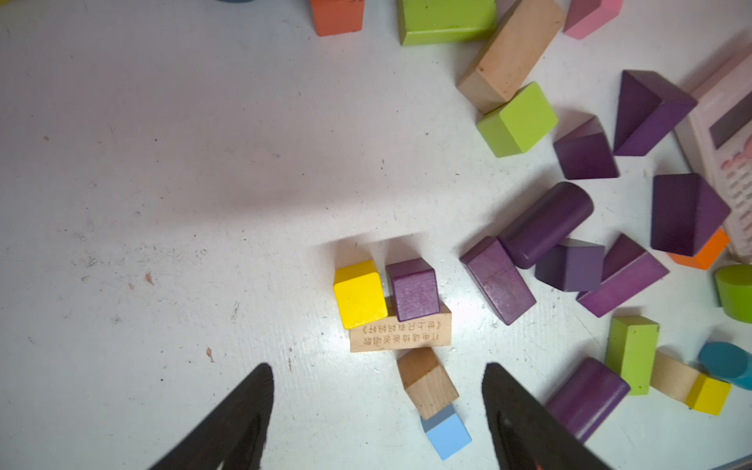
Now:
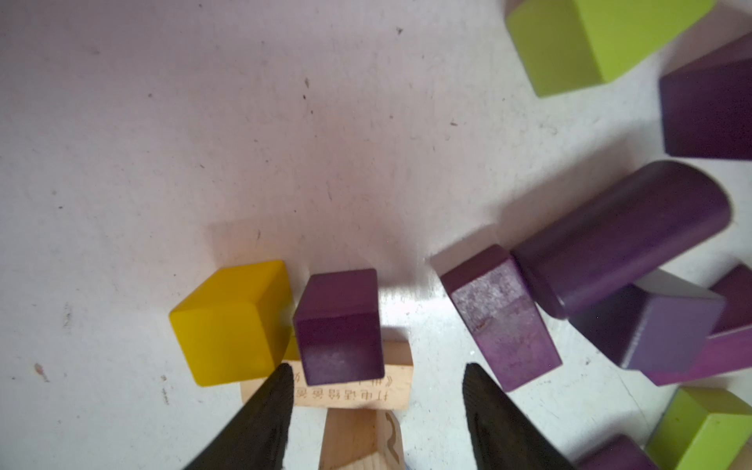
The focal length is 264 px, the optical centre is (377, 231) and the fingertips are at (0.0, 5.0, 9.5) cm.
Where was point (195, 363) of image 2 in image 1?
[345, 314]
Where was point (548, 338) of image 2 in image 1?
[525, 287]
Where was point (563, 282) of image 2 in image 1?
[525, 246]
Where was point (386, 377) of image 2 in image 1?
[437, 322]
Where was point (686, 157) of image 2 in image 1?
[574, 179]
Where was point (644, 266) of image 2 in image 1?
[562, 233]
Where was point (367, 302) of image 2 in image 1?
[429, 268]
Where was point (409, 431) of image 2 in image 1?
[451, 371]
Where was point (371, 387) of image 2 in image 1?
[428, 330]
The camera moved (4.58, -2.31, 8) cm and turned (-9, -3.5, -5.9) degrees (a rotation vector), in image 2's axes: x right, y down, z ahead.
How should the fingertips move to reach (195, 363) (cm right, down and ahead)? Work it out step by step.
Same point in image 1: (345, 314)
Lens distortion: small
Corrected for the turn = (345, 314) rotated by (9, 3.5, 5.9) degrees = (356, 267)
Shift in x = 356 − 195 = 161 px
Pixels from centre = 356 − 377 = -21 px
Depth = (focal length × move right − pixels from centre × move ahead) / shift = (264 × 4.58 − (-21) × 8) / 161 = (1209.12 − (-168)) / 161 = 1377.12 / 161 = 8.6 cm
Right of the camera ≈ -5.9 cm
Down from the camera ≈ 4.0 cm
Offset = (right, down, depth) − fingertips = (-5.9, 4.0, 8.6) − (0.0, 5.0, 9.5) = (-5.9, -1.0, -0.9) cm
Would closing now pinch that exact spot? no
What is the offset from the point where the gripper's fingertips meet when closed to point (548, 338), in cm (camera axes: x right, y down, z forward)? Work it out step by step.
Same point in image 1: (525, 287)
Lens distortion: small
Corrected for the turn = (525, 287) rotated by (9, 3.5, 5.9) degrees = (538, 262)
Shift in y = 262 − 338 = -76 px
Pixels from centre = 262 − 231 = 31 px
Depth = (focal length × move down − pixels from centre × move ahead) / shift = (264 × (-2.31) − 31 × 8) / (-76) = (-609.84 − 248) / (-76) = -857.84 / (-76) = 11.3 cm
Right of the camera ≈ 7.3 cm
Down from the camera ≈ 4.3 cm
Offset = (right, down, depth) − fingertips = (7.3, 4.3, 11.3) − (0.0, 5.0, 9.5) = (7.3, -0.7, 1.8) cm
Would closing now pinch that exact spot? no
